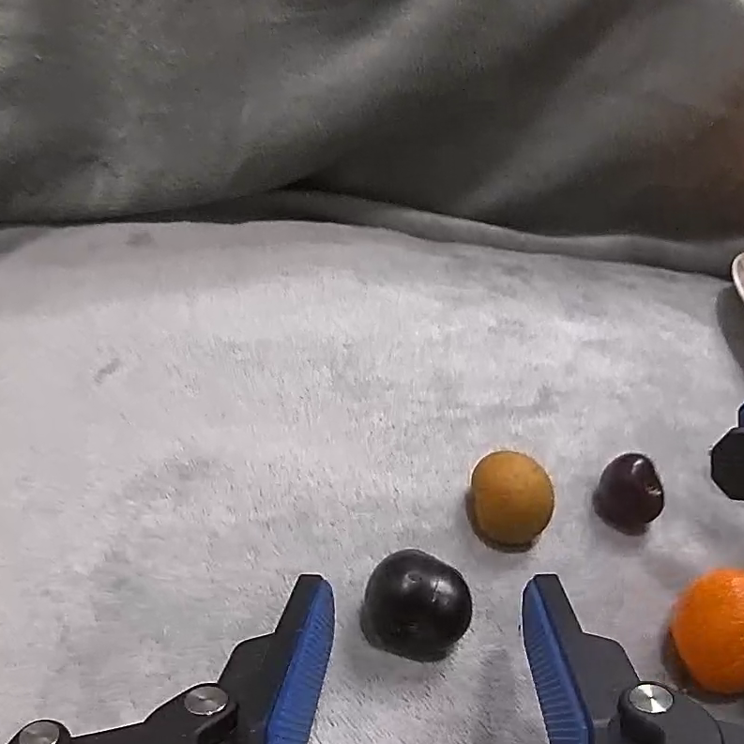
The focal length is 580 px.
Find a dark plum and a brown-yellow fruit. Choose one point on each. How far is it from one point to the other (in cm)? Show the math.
Dark plum: at (417, 604), depth ~ 13.4 cm
Brown-yellow fruit: at (513, 499), depth ~ 16.1 cm
Offset across the image ~ 3.5 cm
Depth offset = 16.1 - 13.4 = 2.7 cm
Straight-line distance = sqrt(offset across the image**2 + depth offset**2) = sqrt(3.5**2 + 2.7**2) = 4.4 cm
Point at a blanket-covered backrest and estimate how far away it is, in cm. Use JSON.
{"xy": [394, 53], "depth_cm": 21.5}
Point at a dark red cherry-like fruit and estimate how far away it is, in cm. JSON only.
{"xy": [630, 492], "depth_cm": 17.5}
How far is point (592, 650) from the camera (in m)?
0.092
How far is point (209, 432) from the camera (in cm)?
17.7
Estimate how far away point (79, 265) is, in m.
0.222
